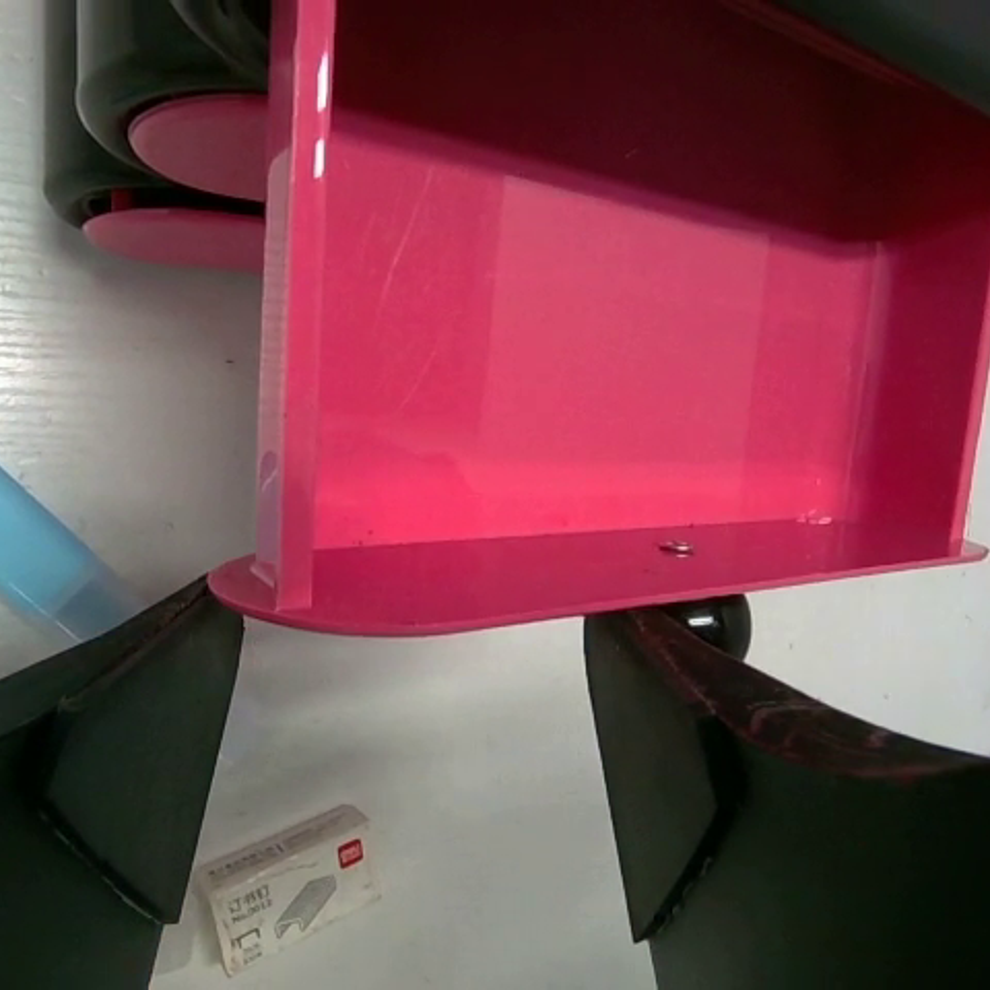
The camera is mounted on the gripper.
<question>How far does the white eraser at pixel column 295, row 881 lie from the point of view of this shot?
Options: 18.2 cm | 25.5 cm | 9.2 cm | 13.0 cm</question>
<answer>25.5 cm</answer>
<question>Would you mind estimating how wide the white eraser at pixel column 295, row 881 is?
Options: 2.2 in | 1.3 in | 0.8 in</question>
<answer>1.3 in</answer>
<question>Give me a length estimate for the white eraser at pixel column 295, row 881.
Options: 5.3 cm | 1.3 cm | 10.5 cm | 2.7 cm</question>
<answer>5.3 cm</answer>
